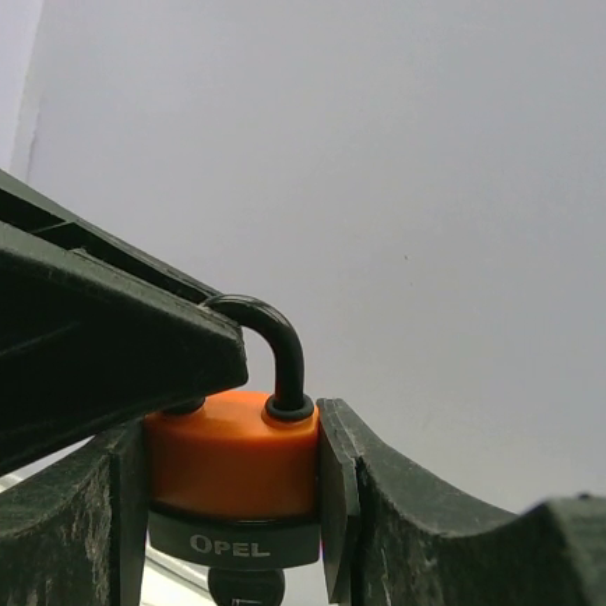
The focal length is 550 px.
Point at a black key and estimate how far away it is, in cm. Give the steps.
Position in the image: (256, 589)
Opposite edges: (209, 591), (283, 593)
Size in the image = √((283 - 209)² + (593 - 591)²) = 74 px
True size ≈ 2.0 cm
Depth = focal length · true size / size in the image = 550 · 2.0 / 74 = 14.9 cm
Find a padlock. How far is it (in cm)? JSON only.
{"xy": [235, 453], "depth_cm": 12.6}
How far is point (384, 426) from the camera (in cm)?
65.7
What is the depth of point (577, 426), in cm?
59.9
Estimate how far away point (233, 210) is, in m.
0.679
